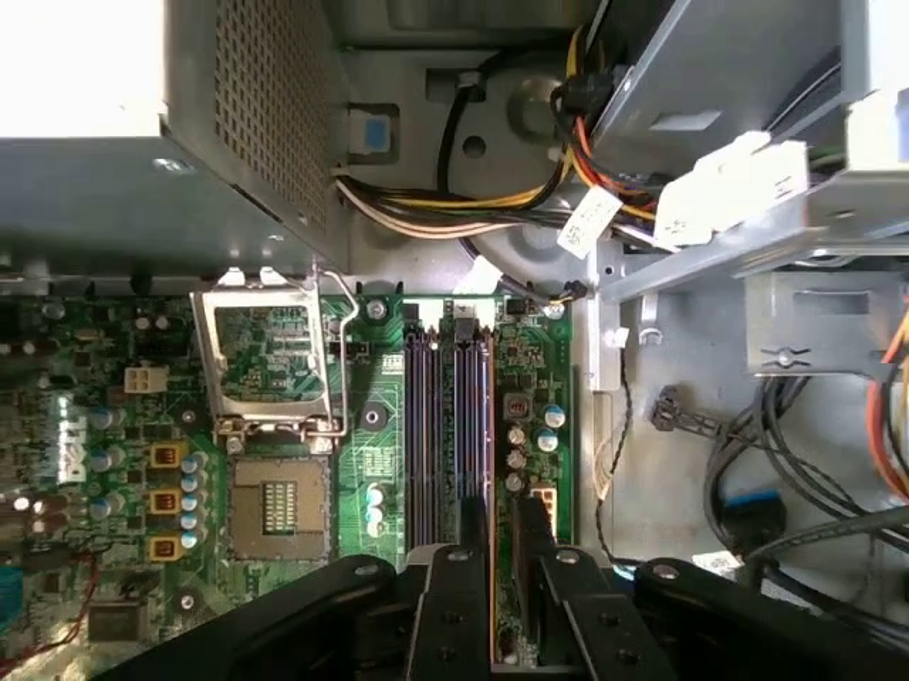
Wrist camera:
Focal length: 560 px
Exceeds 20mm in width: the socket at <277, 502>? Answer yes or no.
yes
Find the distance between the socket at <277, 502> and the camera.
around 226mm
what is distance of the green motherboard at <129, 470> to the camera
around 227mm
